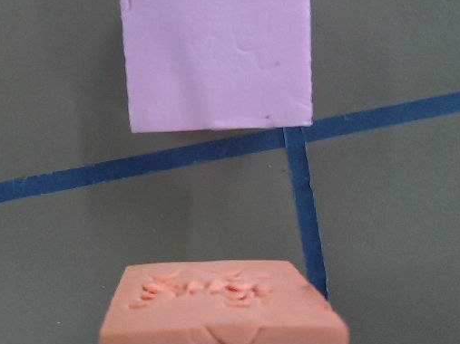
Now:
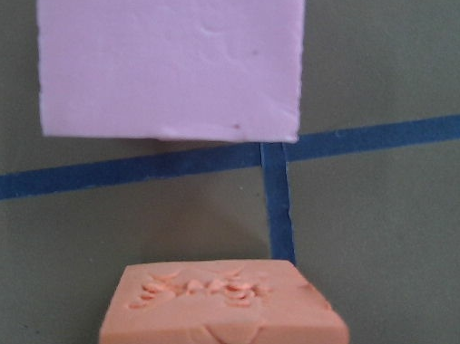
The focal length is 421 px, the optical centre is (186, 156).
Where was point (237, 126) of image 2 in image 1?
[267, 117]
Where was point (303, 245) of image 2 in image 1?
[323, 209]
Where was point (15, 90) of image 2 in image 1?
[88, 101]
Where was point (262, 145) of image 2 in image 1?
[285, 129]
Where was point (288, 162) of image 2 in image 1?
[307, 143]
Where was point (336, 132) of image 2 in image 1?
[344, 116]
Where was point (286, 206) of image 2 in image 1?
[307, 179]
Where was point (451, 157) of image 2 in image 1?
[441, 130]
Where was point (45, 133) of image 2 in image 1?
[133, 131]
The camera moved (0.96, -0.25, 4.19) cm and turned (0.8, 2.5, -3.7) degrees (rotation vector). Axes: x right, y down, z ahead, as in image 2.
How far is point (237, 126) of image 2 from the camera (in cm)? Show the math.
Same point in image 1: (267, 117)
Lens distortion: small
Corrected for the turn = (267, 117) rotated by (-0.8, -2.5, 3.7) degrees = (250, 128)
Shift in x = 250 - 237 = 13 px
Pixels from centre = 250 - 186 = 64 px
Depth = (focal length * move right - pixels from centre * move ahead) / shift = (421 * 0.96 - 64 * 4.19) / 13 = (404.16 - 268.16) / 13 = 136 / 13 = 10.5 cm
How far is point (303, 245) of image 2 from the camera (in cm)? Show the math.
Same point in image 1: (323, 209)
Lens distortion: small
Corrected for the turn = (323, 209) rotated by (-0.8, -2.5, 3.7) degrees = (299, 222)
Shift in y = 222 - 245 = -23 px
Pixels from centre = 222 - 156 = 66 px
Depth = (focal length * move down - pixels from centre * move ahead) / shift = (421 * (-0.25) - 66 * 4.19) / (-23) = (-105.25 - 276.54) / (-23) = -381.79 / (-23) = 16.6 cm
